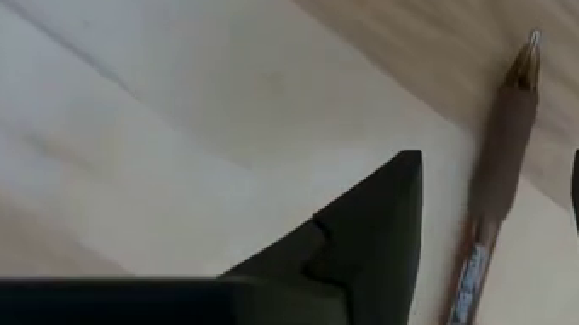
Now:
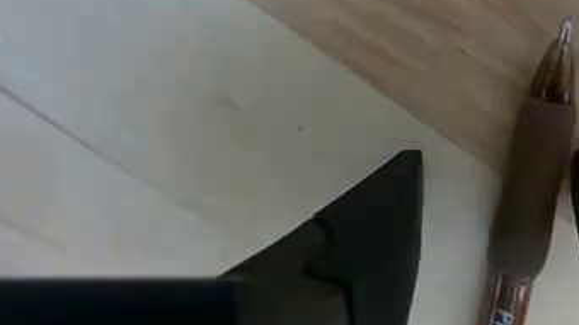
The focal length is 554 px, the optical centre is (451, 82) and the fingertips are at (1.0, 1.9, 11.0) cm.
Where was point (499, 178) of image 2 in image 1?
[477, 142]
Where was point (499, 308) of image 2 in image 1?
[475, 244]
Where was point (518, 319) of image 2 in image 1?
[489, 249]
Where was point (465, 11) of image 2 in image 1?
[459, 17]
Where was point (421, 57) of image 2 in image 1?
[423, 49]
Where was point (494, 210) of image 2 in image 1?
[473, 168]
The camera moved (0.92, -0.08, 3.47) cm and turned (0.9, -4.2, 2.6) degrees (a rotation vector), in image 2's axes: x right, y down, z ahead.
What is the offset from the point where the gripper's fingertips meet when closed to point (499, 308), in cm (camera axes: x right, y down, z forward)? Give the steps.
In image 1: (475, 244)
Lens distortion: small
Without the rotation = (475, 244) rotated by (-0.9, 4.2, -2.6) degrees = (524, 252)
Disparity in y = 252 − 308 = -56 px
Pixels from centre = 252 − 82 = 170 px
Depth = (focal length × move down − pixels from centre × move ahead) / disparity = (554 × (-0.08) − 170 × 3.47) / (-56) = (-44.32 − 589.9) / (-56) = -634.22 / (-56) = 11.3 cm
Right of the camera = (x − centre x) × depth / focal length = (499 − 451) × 11.3 / 554 = 1.0 cm
Down from the camera = (y − centre y) × depth / focal length = (308 − 82) × 11.3 / 554 = 4.6 cm
From the fingertips = (right, down, depth) − fingertips = (1.0, 4.6, 11.3) − (1.0, 1.9, 11.0) = (0.0, 2.7, 0.3) cm
Would the fingertips close on that exact spot? no
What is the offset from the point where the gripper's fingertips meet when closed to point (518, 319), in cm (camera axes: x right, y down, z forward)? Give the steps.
In image 1: (489, 249)
Lens distortion: small
Without the rotation = (489, 249) rotated by (-0.9, 4.2, -2.6) degrees = (538, 257)
Disparity in y = 257 − 319 = -62 px
Pixels from centre = 257 − 82 = 175 px
Depth = (focal length × move down − pixels from centre × move ahead) / disparity = (554 × (-0.08) − 175 × 3.47) / (-62) = (-44.32 − 607.25) / (-62) = -651.57 / (-62) = 10.5 cm
Right of the camera = (x − centre x) × depth / focal length = (518 − 451) × 10.5 / 554 = 1.3 cm
Down from the camera = (y − centre y) × depth / focal length = (319 − 82) × 10.5 / 554 = 4.5 cm
From the fingertips = (right, down, depth) − fingertips = (1.3, 4.5, 10.5) − (1.0, 1.9, 11.0) = (0.3, 2.6, -0.5) cm
Would the fingertips close on that exact spot? no
